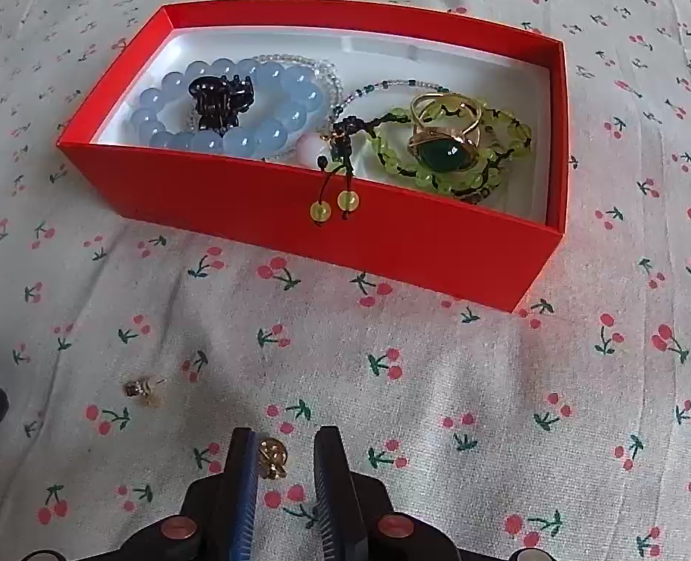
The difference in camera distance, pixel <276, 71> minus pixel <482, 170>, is 2.6cm.
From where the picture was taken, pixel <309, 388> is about 14.7cm away.
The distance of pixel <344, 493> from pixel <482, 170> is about 10.3cm.
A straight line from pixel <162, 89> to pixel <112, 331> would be 10.3cm long.
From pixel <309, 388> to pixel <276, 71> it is 12.0cm.
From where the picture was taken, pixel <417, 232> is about 13.2cm away.
